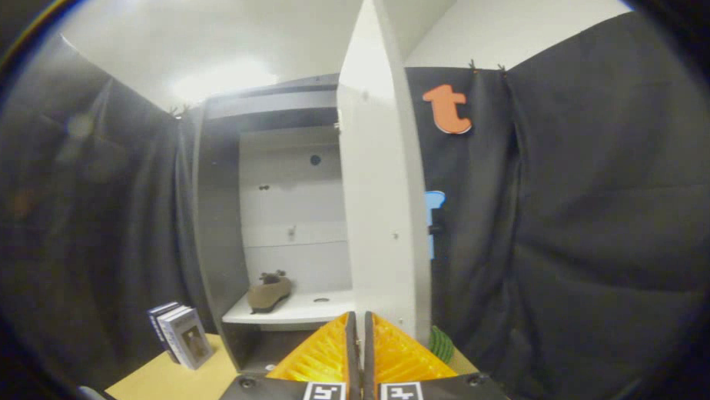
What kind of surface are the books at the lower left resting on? They are resting on a light yellowish, wood-like tabletop.
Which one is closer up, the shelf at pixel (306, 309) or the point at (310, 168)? The shelf at pixel (306, 309) is closer to the camera.
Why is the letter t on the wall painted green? It's not green; it's orange-red.
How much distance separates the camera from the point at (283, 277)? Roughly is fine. It's roughly 68 centimeters from the lens.
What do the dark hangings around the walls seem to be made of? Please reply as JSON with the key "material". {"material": "fabric"}
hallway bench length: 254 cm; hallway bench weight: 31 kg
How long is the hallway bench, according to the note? 254 cm
